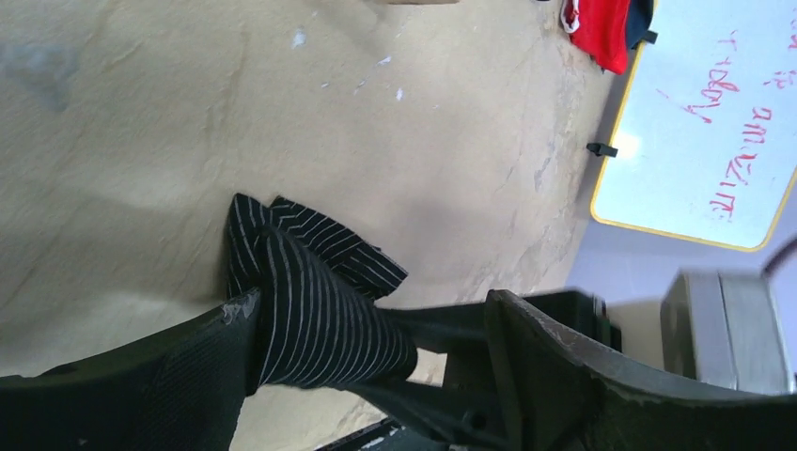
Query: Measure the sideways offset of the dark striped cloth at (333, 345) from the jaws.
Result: Left by 2.0 centimetres.
